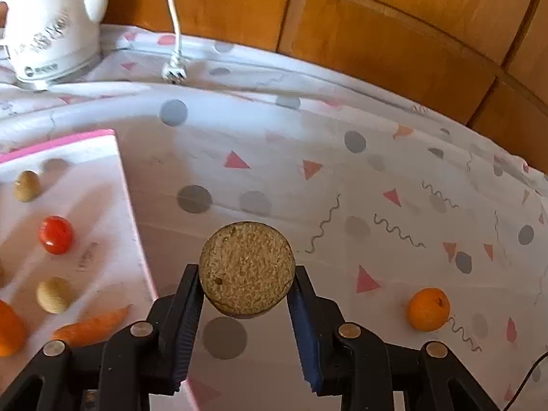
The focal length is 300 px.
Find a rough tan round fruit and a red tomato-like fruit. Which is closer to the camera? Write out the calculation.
Rough tan round fruit: pixel (247, 260), depth ≈ 10.0 cm
Red tomato-like fruit: pixel (54, 234), depth ≈ 18.7 cm
Depths: 10.0 < 18.7
Answer: rough tan round fruit
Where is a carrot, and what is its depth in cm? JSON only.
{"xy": [91, 330], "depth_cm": 15.7}
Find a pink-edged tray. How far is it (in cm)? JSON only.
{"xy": [78, 169], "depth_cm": 25.4}
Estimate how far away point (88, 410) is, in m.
0.11
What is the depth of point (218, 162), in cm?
29.4
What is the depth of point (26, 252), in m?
0.19
